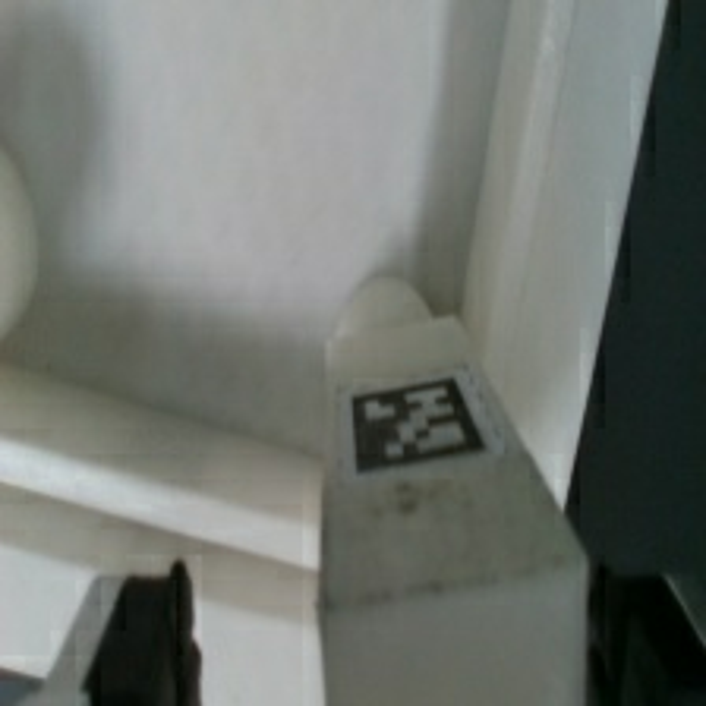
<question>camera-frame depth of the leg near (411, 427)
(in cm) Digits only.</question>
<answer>8.4</answer>
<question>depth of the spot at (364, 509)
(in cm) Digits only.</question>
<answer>7.0</answer>
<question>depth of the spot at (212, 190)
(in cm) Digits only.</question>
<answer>13.3</answer>
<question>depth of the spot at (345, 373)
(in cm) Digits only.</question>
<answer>10.3</answer>
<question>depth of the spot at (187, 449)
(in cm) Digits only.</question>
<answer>13.1</answer>
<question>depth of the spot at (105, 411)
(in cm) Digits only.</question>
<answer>13.3</answer>
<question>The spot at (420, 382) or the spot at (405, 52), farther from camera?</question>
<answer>spot at (405, 52)</answer>
